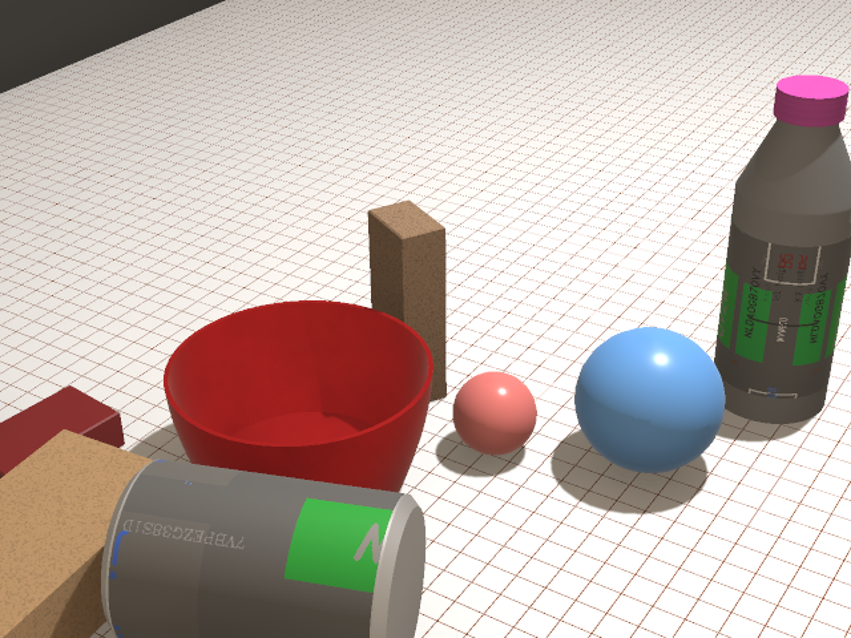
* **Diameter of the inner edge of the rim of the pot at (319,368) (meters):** 0.12 m
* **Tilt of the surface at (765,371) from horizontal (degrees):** 90 deg
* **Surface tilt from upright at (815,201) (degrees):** 24 deg
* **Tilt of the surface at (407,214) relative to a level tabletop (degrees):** 0 deg
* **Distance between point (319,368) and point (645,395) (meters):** 0.17 m
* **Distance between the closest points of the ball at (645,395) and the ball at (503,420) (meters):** 0.02 m
